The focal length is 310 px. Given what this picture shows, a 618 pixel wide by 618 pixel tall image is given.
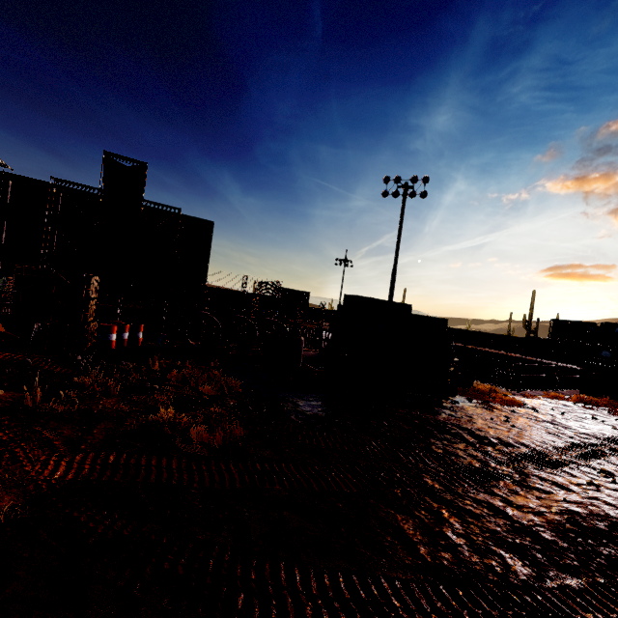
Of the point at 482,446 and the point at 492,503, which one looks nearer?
the point at 492,503

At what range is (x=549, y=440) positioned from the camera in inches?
306

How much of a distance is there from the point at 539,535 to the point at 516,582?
1073mm

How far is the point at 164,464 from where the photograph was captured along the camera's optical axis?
180 inches

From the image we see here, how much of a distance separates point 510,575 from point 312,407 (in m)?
5.19

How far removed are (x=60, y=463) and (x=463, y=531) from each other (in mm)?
5465

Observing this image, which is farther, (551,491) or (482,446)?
(482,446)

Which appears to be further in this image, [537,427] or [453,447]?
[537,427]

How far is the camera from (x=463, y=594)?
9.95 feet

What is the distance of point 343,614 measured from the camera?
2.66 metres

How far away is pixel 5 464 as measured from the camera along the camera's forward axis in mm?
4078

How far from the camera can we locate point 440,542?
3.74 m

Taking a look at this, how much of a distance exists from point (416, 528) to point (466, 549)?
0.57 metres

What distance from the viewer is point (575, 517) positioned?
4418mm

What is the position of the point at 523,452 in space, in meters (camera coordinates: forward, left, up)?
(6.70, -4.66, -3.11)

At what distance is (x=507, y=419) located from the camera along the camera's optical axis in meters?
9.06

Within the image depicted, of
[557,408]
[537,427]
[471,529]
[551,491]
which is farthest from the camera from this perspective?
[557,408]

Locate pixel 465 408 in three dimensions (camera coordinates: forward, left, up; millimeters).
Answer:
(9922, -5038, -3209)

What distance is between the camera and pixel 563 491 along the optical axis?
527cm

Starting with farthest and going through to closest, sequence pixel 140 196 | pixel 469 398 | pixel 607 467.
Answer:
1. pixel 140 196
2. pixel 469 398
3. pixel 607 467

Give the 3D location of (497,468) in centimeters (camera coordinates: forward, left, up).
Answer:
(587, -359, -304)

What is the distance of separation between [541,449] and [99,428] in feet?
30.0

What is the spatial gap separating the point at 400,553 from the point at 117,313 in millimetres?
34187
